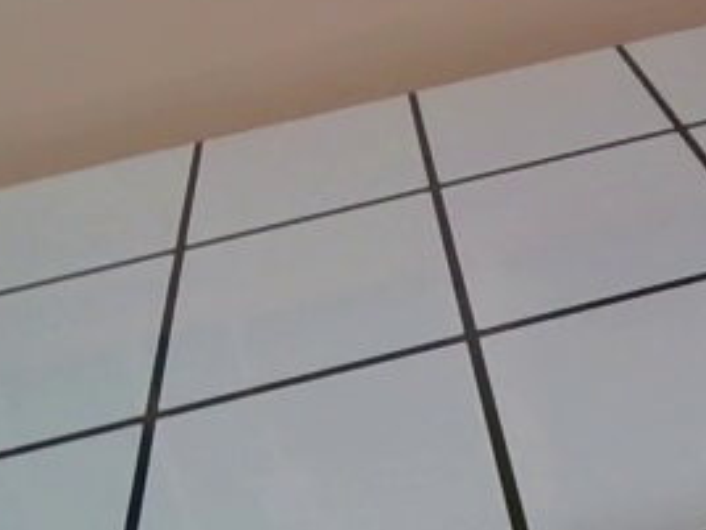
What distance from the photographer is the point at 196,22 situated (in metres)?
0.491

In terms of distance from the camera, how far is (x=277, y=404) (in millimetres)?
318

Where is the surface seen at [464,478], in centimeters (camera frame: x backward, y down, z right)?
(-27.0, 5.6, 2.9)

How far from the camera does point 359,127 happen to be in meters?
0.469

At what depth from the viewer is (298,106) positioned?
51.0 centimetres

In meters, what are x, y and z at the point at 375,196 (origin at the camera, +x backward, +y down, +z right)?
(-0.413, -0.027, 0.010)

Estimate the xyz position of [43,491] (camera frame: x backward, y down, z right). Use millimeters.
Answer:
(-313, 64, -85)

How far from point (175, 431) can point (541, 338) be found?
0.111m

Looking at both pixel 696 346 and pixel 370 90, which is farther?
pixel 370 90

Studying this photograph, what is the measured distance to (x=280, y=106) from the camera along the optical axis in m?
0.510

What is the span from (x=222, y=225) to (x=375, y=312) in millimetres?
101

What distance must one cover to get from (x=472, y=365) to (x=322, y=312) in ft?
0.214

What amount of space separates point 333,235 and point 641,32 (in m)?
0.206

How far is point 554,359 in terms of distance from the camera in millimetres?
301

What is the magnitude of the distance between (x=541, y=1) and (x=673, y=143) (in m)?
0.130

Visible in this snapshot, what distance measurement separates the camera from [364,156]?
0.445 meters

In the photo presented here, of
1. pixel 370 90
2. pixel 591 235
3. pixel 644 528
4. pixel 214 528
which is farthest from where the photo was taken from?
pixel 370 90

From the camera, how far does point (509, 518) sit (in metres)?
0.255

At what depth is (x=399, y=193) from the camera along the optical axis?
1.346 ft

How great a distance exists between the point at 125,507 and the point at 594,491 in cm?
12.8

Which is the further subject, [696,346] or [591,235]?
[591,235]

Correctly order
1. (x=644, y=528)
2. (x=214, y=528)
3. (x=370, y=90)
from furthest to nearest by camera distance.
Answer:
(x=370, y=90) > (x=214, y=528) > (x=644, y=528)
